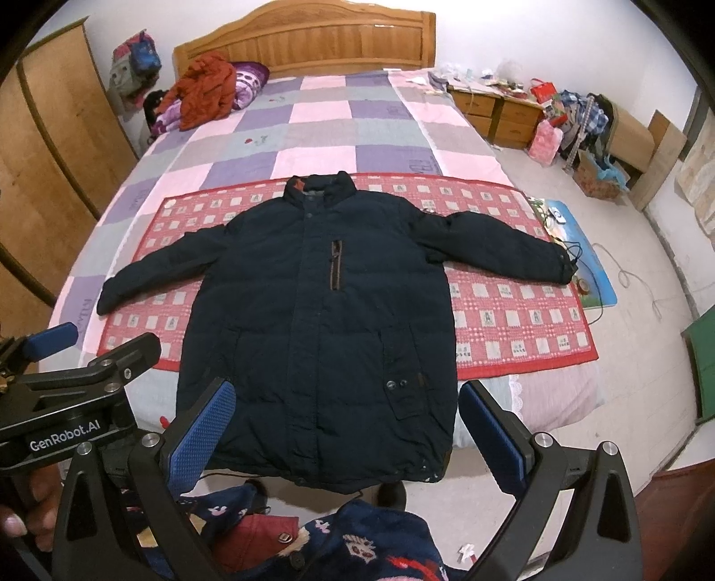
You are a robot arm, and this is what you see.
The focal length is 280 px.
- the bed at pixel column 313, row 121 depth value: 113 cm
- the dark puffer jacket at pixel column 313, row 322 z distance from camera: 52 cm
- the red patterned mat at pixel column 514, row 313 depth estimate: 61 cm
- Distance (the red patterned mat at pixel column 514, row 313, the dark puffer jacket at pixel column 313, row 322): 49 cm
